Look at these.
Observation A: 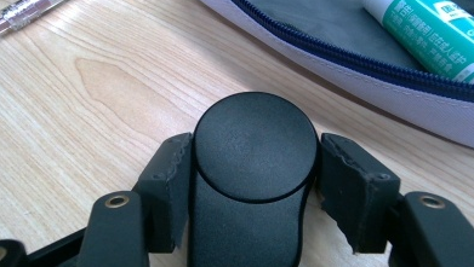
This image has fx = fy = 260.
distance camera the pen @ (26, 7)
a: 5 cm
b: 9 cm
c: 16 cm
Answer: c
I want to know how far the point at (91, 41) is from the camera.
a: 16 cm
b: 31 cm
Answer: a
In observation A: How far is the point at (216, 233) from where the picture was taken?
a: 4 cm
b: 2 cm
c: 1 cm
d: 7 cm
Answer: d
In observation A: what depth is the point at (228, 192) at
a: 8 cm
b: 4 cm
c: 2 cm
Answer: a
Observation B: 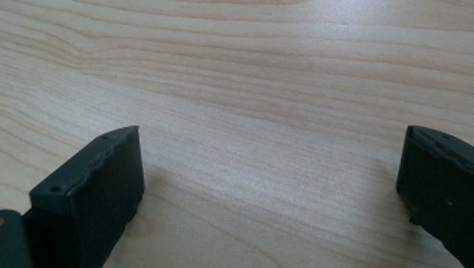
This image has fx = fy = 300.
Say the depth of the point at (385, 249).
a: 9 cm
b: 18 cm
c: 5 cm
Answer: a
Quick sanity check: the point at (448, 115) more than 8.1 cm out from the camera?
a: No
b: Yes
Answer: b
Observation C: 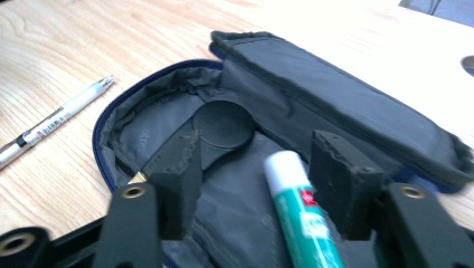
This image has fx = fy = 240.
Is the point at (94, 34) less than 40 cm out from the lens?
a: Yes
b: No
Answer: a
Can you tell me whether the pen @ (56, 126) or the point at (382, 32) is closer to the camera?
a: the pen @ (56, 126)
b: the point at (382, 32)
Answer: a
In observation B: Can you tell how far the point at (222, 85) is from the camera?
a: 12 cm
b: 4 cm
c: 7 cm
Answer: a
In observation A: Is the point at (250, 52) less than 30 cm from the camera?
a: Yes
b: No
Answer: a
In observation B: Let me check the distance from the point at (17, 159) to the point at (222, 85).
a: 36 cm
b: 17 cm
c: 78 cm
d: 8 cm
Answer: d
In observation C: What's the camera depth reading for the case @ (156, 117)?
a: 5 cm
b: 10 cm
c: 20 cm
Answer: c
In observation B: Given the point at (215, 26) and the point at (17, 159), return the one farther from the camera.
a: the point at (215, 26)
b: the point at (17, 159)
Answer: a
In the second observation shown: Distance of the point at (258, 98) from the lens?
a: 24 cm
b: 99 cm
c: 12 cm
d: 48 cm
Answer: c
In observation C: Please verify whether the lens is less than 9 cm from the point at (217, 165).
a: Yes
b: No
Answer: b
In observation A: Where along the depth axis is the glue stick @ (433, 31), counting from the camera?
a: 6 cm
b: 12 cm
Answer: b
